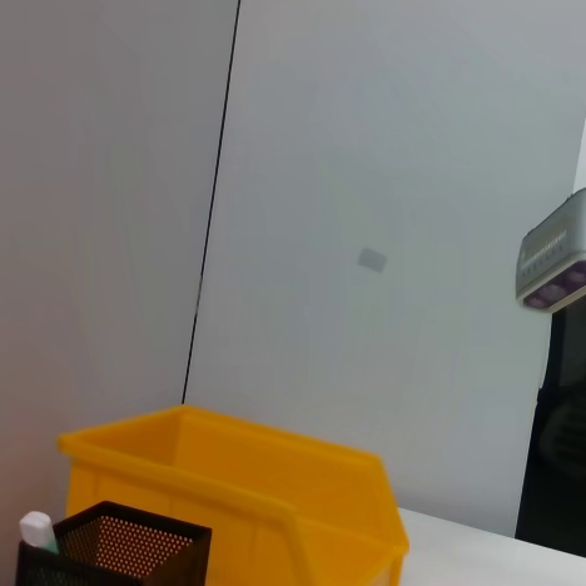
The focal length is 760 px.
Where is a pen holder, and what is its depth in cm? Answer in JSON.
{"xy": [112, 545], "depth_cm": 44.2}
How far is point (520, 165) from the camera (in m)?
0.811
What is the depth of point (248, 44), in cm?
85.6
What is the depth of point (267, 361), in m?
0.875
